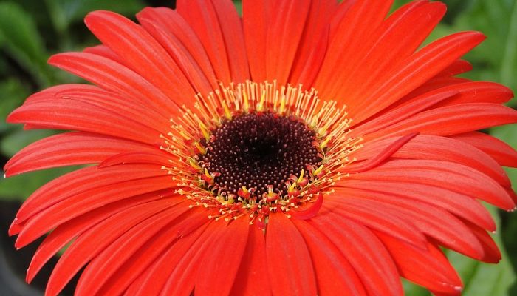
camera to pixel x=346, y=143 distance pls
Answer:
approximately 0.190 m
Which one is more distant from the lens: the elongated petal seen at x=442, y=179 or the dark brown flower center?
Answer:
the dark brown flower center
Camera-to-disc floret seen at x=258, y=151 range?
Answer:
approximately 0.196 m
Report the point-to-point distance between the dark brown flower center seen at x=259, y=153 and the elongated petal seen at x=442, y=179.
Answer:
approximately 0.047 m
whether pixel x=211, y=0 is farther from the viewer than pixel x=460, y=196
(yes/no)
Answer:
yes
